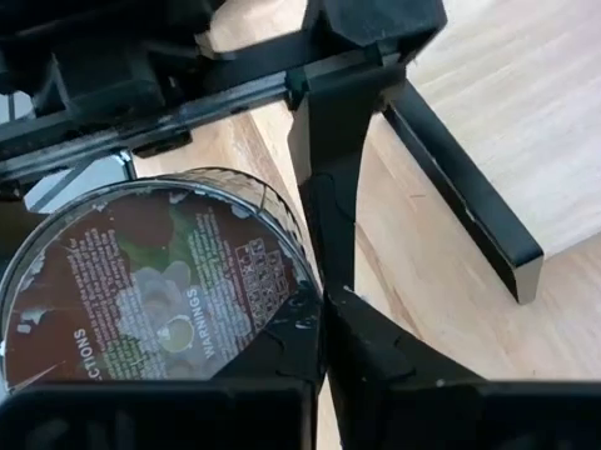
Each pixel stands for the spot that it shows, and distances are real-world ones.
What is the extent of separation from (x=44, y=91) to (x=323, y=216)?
9.1 centimetres

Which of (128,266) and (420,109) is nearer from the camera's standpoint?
(128,266)

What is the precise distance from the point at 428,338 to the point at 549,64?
0.211 meters

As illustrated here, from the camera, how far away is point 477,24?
8.39 inches

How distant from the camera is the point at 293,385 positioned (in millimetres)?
35

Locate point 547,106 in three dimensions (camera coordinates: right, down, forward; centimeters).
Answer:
(11.1, -5.3, 18.7)

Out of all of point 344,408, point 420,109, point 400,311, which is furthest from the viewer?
point 400,311

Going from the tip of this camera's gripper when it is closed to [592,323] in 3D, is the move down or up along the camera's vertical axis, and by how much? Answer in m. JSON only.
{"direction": "down", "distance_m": 0.047}

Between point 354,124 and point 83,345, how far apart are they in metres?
0.095

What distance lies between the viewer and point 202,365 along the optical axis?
100mm

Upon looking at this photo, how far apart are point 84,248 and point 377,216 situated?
30.3 centimetres

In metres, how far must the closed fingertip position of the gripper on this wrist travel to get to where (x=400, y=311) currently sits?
0.249

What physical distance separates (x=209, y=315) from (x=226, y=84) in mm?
74

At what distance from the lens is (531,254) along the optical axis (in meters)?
0.146

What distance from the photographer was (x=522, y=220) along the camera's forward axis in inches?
7.09

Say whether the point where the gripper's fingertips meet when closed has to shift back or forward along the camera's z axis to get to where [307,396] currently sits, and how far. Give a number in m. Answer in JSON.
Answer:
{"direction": "back", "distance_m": 0.073}

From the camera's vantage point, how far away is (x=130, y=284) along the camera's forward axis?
96mm

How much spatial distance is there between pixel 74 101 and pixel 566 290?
31.7 centimetres

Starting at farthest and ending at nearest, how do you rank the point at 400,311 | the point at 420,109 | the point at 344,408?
the point at 400,311 > the point at 420,109 > the point at 344,408

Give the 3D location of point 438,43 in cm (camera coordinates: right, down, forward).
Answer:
(7.4, -9.8, 22.1)

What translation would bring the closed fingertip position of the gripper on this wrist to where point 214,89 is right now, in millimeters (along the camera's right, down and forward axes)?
(-32, -63, 19)

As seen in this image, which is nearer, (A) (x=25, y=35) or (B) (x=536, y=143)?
(A) (x=25, y=35)

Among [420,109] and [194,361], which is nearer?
[194,361]

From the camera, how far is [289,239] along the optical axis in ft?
0.319

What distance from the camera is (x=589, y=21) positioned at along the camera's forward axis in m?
0.188

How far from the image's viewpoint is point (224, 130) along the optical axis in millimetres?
490

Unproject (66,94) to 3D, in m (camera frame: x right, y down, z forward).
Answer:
(-0.063, -0.035, 0.105)
